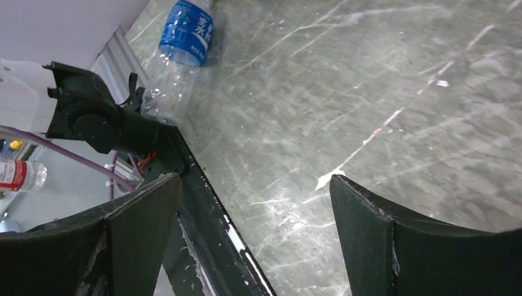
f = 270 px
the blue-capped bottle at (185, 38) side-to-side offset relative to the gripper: 103 millimeters to the left
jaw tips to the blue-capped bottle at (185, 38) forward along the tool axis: 260 millimeters
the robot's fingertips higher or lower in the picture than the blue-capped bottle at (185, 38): lower
